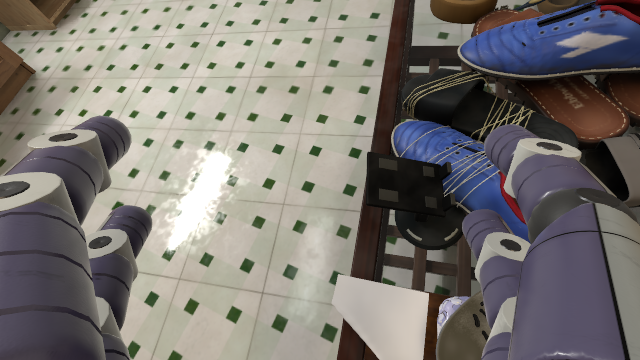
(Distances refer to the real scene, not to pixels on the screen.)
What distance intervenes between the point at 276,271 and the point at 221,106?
2.133 ft

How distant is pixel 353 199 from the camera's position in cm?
89.9

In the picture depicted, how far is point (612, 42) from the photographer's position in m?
0.357

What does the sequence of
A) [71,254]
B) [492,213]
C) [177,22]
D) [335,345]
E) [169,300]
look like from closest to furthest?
[71,254] → [492,213] → [335,345] → [169,300] → [177,22]

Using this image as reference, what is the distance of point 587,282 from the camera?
0.227 ft

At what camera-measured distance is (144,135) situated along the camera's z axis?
1168mm

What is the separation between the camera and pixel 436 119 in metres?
0.445

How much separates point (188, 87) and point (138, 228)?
119.2cm

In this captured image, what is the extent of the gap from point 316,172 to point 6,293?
903mm

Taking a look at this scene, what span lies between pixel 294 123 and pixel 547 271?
101.8 centimetres

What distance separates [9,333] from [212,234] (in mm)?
924

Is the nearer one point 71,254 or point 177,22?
point 71,254

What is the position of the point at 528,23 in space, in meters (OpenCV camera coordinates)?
(0.261, -0.196, 0.398)

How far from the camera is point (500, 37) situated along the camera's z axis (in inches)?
16.03

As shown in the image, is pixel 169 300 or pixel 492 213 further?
pixel 169 300

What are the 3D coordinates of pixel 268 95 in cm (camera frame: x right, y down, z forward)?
(-18.5, -30.4, 114.5)

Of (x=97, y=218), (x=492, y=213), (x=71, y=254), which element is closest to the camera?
(x=71, y=254)

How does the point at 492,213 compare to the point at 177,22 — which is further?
the point at 177,22

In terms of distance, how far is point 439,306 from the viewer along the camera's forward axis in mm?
363

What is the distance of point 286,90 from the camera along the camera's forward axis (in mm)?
1140

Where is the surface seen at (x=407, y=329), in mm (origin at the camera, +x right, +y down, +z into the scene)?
(98, 168, 358)

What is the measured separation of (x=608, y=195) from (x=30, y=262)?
0.540 feet

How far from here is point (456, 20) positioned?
54.1 cm
